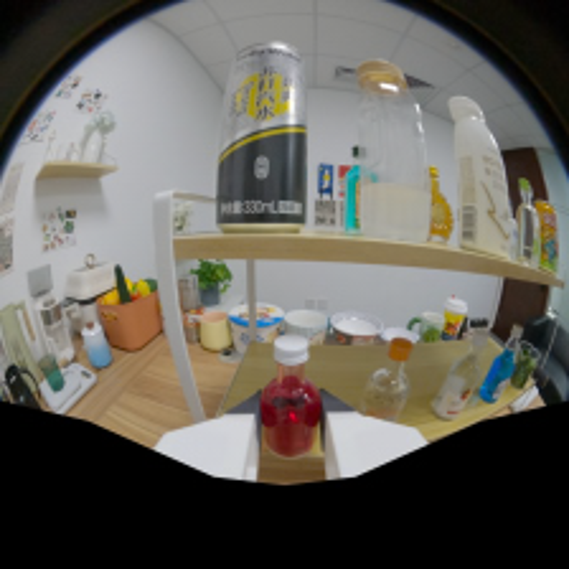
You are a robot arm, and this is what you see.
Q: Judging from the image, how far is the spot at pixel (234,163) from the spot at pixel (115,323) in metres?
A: 0.605
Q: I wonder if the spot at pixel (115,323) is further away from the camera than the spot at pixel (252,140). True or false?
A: True
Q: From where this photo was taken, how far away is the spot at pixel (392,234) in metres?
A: 0.113
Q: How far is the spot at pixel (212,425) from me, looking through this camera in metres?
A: 0.082
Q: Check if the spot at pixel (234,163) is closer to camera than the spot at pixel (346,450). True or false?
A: False
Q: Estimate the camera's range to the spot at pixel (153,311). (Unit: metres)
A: 0.585
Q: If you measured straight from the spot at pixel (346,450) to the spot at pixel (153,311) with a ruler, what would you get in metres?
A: 0.670
